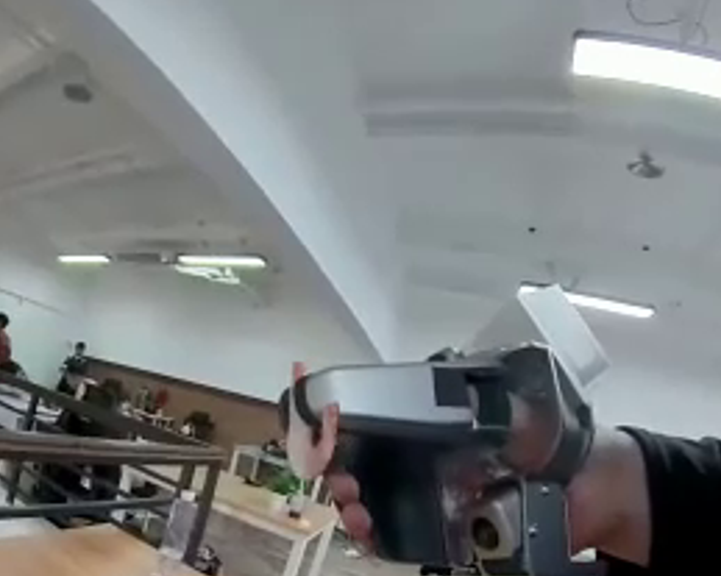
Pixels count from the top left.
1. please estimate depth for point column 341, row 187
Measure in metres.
It's about 2.49 m away.
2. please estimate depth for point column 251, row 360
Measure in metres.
It's about 4.79 m away.
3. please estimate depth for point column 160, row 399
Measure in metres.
It's about 4.73 m away.
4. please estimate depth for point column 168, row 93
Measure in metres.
It's about 1.10 m away.
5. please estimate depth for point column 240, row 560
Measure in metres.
It's about 2.64 m away.
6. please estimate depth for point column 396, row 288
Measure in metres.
It's about 4.15 m away.
